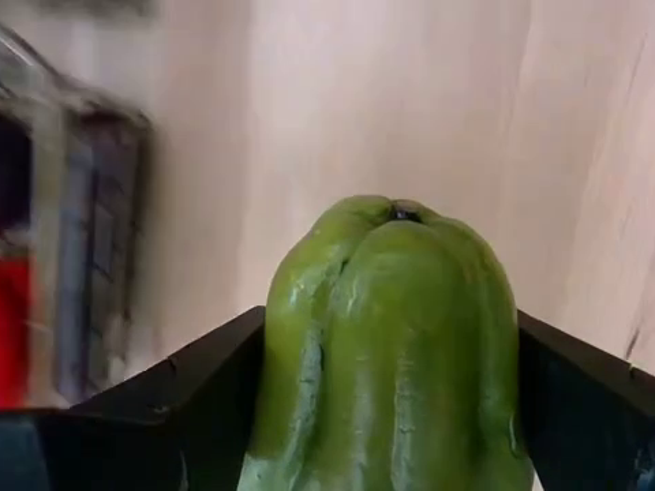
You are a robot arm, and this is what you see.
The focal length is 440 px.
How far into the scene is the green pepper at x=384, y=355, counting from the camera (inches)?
2.9

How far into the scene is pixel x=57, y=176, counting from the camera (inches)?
8.5

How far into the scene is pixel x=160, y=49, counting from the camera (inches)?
9.1

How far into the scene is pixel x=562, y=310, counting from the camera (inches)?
10.0

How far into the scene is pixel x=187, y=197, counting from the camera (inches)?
9.9

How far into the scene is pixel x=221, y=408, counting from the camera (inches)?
3.0

